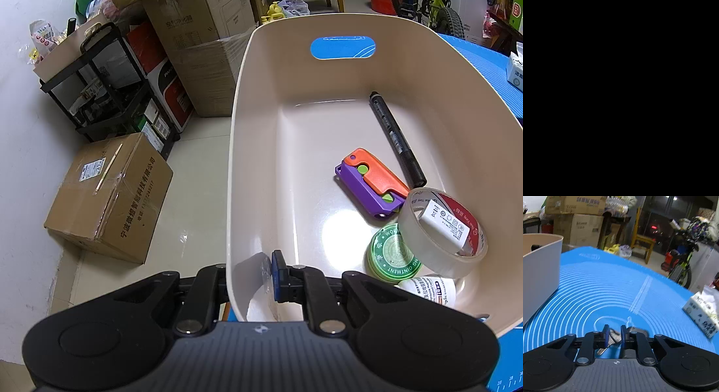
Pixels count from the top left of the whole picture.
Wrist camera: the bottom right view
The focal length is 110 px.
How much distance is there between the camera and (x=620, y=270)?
1.272 ft

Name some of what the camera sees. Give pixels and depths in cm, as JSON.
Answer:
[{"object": "blue mat", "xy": [602, 289], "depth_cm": 27.7}]

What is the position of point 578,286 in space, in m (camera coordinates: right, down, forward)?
(-0.104, -0.019, 0.263)

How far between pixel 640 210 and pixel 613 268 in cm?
183.9

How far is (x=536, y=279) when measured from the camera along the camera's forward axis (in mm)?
139

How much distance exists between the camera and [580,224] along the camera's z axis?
715mm

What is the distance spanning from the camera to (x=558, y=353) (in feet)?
0.18

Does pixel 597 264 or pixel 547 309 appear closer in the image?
pixel 547 309

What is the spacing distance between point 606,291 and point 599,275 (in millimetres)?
75

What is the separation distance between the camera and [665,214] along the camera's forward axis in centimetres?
215.5

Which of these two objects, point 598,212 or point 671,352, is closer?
point 671,352

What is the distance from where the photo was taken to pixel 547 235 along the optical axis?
193 millimetres

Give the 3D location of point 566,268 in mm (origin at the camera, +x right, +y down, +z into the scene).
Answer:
(-170, -83, 316)

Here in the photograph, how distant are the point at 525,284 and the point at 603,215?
1.09 meters

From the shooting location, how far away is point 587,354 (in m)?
0.06

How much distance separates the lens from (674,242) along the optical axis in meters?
2.47

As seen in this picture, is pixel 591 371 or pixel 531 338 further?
pixel 531 338

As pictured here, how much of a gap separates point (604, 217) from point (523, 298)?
111.0cm
